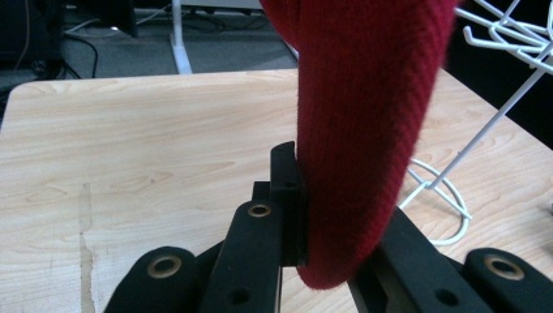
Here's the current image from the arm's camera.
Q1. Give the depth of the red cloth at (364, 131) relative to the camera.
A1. 5.7 cm.

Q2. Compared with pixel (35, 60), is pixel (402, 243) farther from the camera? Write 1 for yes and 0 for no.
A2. 0

